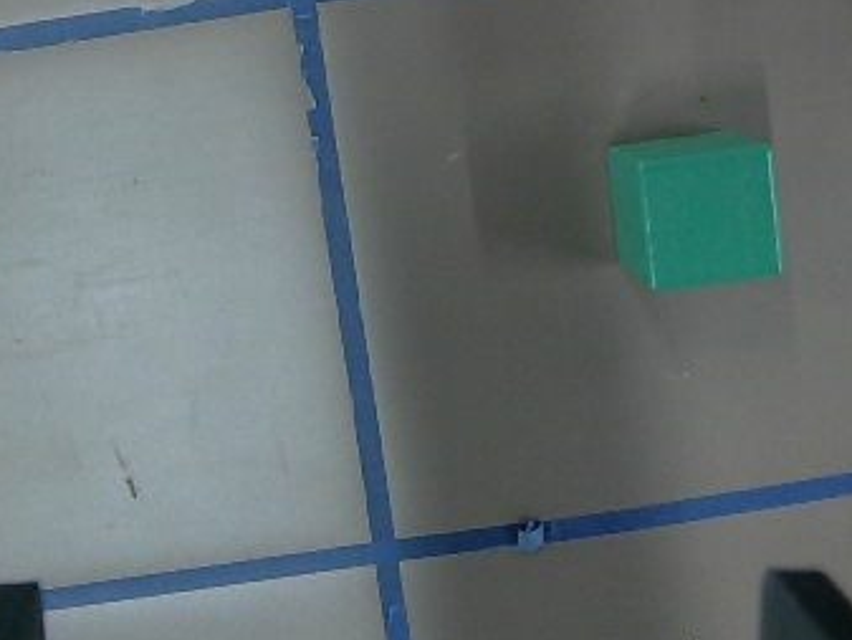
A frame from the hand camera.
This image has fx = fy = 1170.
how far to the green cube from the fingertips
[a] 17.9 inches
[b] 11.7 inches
[b] 11.7 inches

